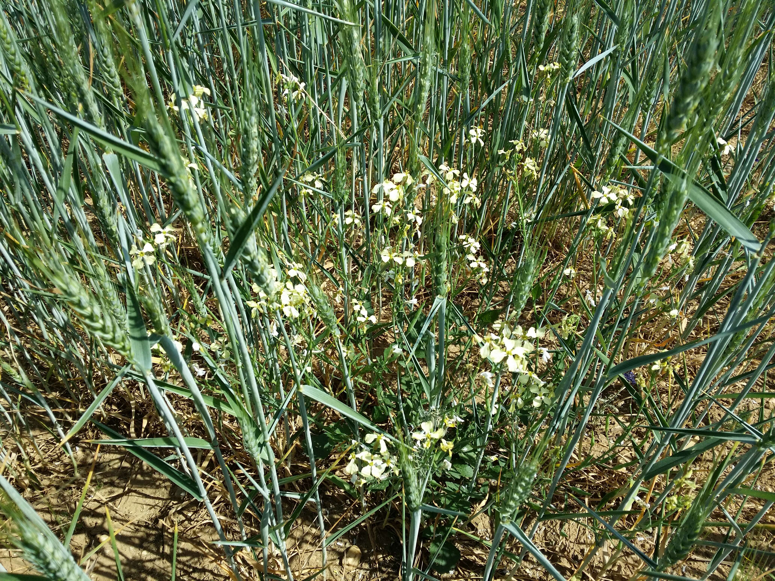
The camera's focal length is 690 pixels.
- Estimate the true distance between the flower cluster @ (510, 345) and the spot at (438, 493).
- 9.3 in
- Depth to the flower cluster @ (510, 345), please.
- 22.0 in
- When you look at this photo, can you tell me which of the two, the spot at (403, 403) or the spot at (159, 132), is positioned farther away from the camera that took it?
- the spot at (403, 403)
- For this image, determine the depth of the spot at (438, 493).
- 28.2 in
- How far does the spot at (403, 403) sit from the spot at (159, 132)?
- 19.4 in
